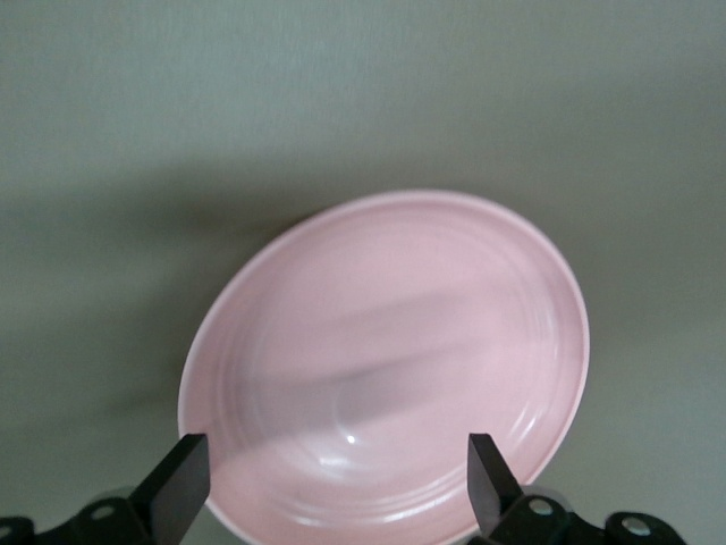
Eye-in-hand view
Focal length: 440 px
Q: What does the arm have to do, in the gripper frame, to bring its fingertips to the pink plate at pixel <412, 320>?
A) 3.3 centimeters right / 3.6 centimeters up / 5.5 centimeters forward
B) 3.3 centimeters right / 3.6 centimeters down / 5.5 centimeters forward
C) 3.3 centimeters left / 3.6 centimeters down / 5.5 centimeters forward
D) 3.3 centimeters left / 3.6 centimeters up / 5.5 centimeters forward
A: A) 3.3 centimeters right / 3.6 centimeters up / 5.5 centimeters forward
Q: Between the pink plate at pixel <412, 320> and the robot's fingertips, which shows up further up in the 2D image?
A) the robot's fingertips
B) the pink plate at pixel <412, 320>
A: B) the pink plate at pixel <412, 320>
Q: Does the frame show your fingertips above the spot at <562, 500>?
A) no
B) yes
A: B) yes
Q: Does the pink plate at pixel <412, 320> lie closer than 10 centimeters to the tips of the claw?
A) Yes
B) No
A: A) Yes
